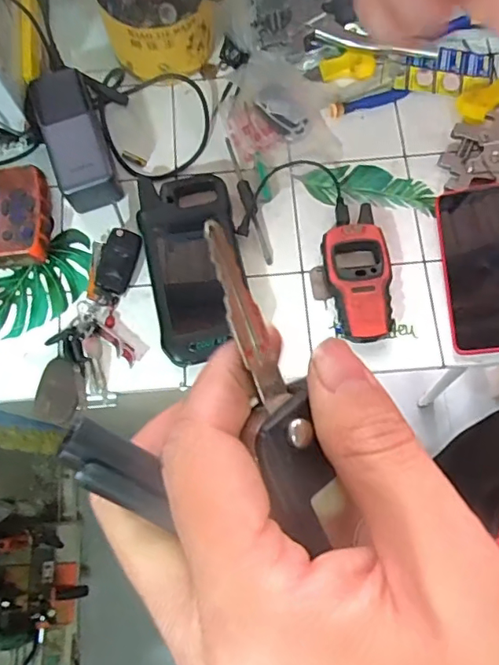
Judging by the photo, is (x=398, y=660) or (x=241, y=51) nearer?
(x=398, y=660)

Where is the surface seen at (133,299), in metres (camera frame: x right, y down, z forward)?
(-0.112, -0.032, 0.509)

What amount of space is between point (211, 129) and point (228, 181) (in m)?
0.072

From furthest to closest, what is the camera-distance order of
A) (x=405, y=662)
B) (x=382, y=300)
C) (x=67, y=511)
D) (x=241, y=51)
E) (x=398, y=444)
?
1. (x=67, y=511)
2. (x=241, y=51)
3. (x=382, y=300)
4. (x=398, y=444)
5. (x=405, y=662)

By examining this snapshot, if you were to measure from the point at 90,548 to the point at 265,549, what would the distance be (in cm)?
114.3

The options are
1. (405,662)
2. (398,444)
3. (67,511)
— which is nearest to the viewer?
(405,662)

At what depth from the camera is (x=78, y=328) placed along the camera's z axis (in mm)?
488

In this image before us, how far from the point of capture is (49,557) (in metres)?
0.981

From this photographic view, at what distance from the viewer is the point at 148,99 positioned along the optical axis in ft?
1.825

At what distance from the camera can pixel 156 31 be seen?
0.493 m

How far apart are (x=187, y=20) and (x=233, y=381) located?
485 mm

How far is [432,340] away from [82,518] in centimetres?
90.2

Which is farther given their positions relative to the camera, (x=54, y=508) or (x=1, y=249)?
(x=54, y=508)

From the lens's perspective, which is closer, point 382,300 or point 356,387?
point 356,387

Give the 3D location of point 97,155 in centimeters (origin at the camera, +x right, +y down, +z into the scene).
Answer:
(-14.3, -16.7, 49.8)

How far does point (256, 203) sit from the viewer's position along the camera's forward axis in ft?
1.719

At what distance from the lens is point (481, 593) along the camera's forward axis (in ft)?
0.296

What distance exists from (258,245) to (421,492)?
43.1 centimetres

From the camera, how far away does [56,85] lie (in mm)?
512

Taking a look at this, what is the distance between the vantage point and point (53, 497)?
43.74 inches

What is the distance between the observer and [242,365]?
0.122 metres

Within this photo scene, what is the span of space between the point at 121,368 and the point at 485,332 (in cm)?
44.6

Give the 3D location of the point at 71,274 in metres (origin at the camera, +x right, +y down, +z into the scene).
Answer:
(-0.175, -0.057, 0.518)
